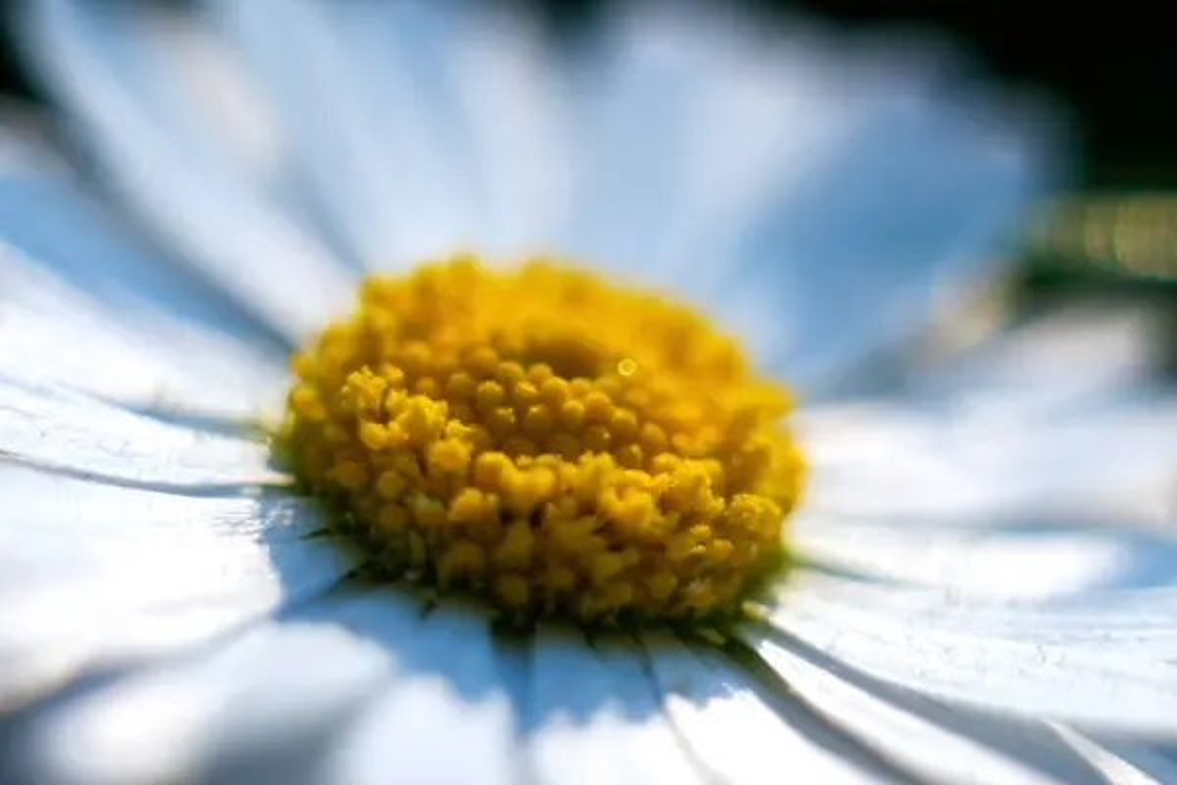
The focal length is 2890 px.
Tip to tip, the flower disc floret located at column 546, row 442 measures about 1.4 cm.
The picture puts the flower disc floret located at column 546, row 442 at a depth of 8.2 cm.
